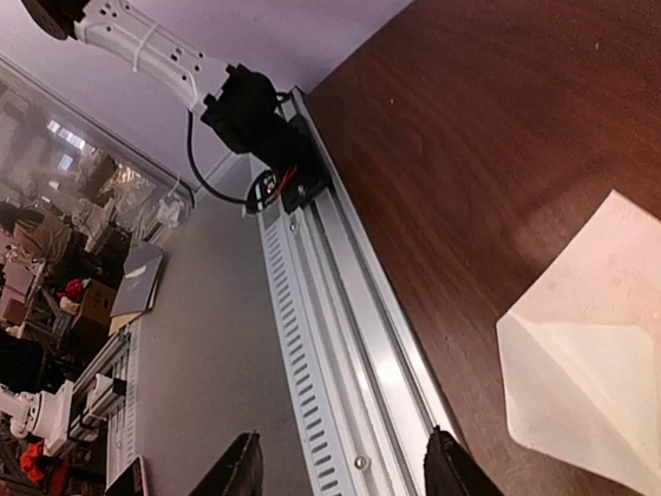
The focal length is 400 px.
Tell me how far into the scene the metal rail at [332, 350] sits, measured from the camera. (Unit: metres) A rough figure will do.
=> 0.33m
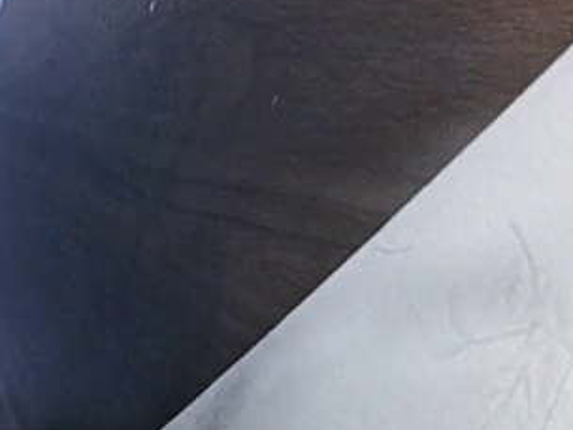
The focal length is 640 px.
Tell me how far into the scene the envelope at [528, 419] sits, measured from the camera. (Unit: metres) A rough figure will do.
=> 0.07m
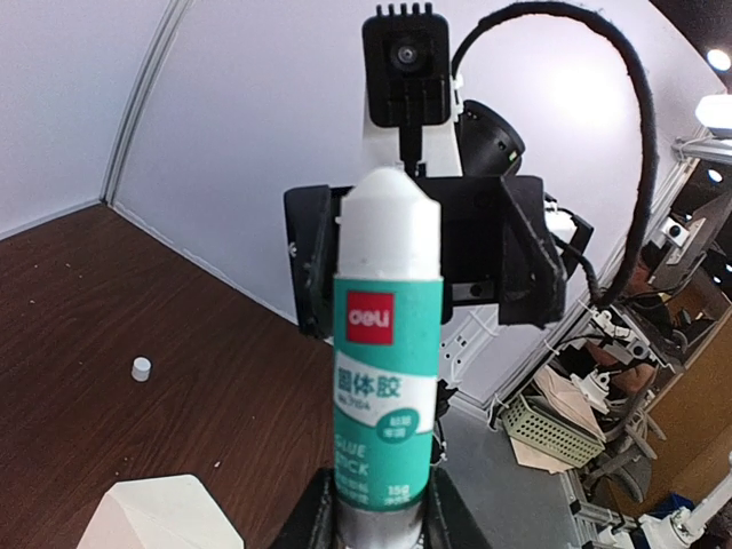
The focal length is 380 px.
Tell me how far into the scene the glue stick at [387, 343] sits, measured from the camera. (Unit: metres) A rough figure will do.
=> 0.07m
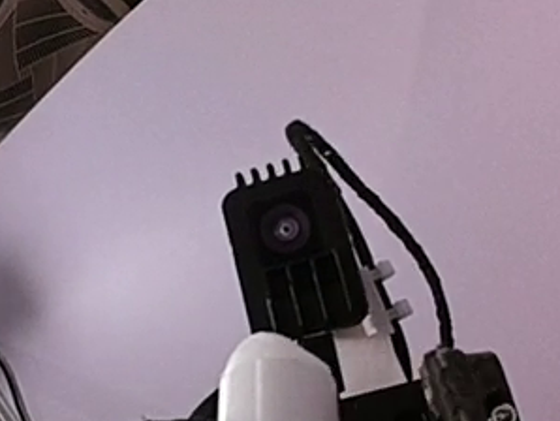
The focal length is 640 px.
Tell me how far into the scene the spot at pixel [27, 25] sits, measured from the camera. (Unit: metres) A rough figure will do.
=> 2.19m
